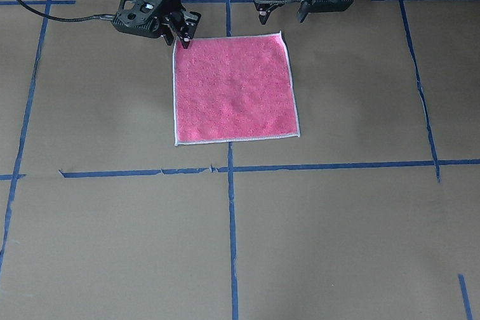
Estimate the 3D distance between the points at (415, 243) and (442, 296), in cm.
9.5
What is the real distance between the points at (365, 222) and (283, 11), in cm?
49.1
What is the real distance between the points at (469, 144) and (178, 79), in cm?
60.5
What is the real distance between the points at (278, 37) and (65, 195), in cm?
53.0
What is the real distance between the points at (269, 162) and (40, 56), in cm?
52.8
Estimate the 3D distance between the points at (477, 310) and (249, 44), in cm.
65.9
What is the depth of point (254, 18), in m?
0.977
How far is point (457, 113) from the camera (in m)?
0.906
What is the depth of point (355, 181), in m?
0.838
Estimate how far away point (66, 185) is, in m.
0.810
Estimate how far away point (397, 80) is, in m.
0.930
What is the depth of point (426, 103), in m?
0.914
